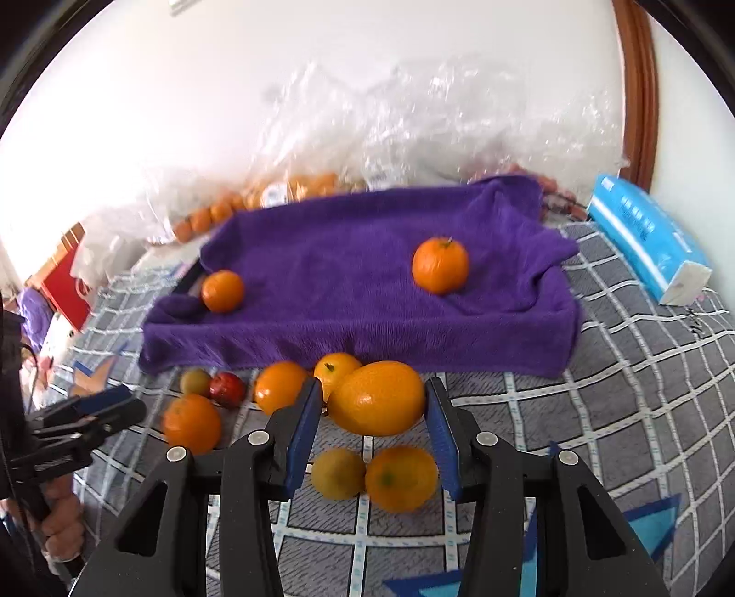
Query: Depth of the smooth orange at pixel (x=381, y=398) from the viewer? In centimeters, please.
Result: 10.1 centimeters
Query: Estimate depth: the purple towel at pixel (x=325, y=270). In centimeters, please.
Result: 25.4 centimeters
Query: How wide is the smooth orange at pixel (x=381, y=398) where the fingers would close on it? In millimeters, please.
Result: 38 millimeters
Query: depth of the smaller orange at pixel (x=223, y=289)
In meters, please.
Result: 0.220 meters
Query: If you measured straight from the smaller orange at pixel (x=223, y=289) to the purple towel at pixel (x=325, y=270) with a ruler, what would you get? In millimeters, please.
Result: 94 millimeters
